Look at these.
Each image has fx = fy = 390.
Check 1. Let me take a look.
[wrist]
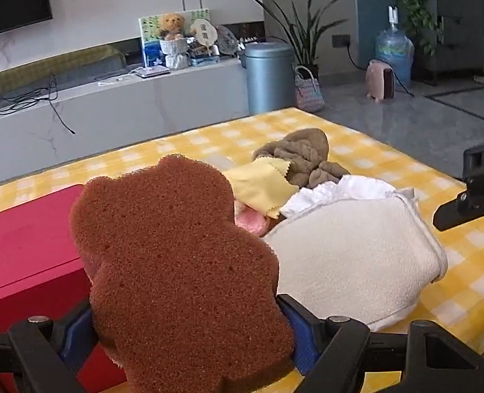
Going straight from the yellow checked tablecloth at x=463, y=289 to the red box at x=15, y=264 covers 0.37 meters.
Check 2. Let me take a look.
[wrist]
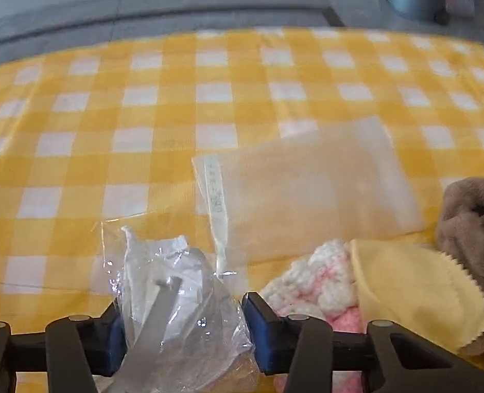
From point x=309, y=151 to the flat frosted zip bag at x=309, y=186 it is 0.03 meters.
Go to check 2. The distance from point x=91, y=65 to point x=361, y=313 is 0.31 meters.
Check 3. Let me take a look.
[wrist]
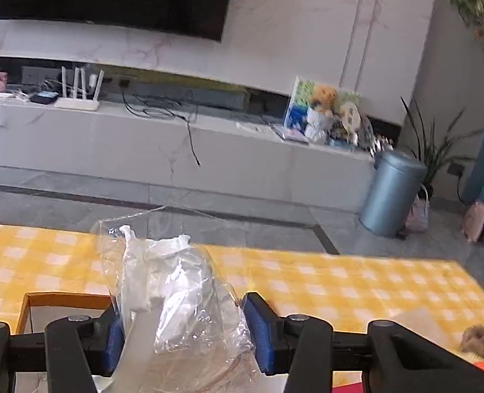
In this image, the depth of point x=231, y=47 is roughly 1.76 meters.
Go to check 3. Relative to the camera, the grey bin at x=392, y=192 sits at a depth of 1.77 meters.
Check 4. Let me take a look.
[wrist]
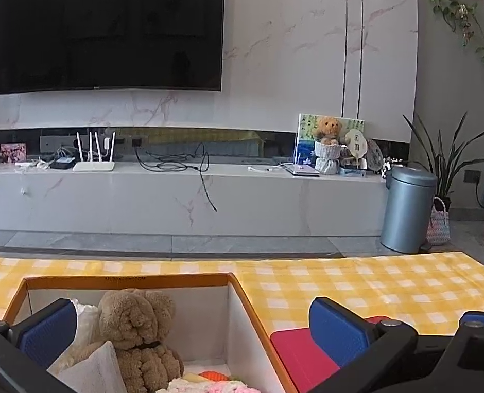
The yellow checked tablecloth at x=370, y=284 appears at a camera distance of 0.60 meters.
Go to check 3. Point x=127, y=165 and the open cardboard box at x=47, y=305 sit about 1.44 meters from each other.
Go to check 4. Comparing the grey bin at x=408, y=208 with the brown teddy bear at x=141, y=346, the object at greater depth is the grey bin.
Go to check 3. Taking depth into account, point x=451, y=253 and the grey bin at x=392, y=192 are 0.54 meters apart.
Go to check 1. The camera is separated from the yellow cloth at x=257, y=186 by 0.41 meters.
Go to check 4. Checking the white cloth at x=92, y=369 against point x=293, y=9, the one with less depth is the white cloth at x=92, y=369.
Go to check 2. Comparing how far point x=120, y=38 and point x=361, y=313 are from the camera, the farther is point x=120, y=38.
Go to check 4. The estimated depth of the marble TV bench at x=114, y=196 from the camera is 1.69 meters.
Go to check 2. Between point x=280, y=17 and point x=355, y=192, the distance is 1.13 meters.
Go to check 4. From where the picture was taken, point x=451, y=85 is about 2.12 meters away.
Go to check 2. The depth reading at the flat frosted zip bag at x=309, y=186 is 0.24 meters.
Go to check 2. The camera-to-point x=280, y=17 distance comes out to 1.20 meters.
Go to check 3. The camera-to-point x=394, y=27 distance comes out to 1.86 meters.
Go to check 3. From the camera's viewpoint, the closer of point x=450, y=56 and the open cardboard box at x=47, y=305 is the open cardboard box at x=47, y=305.
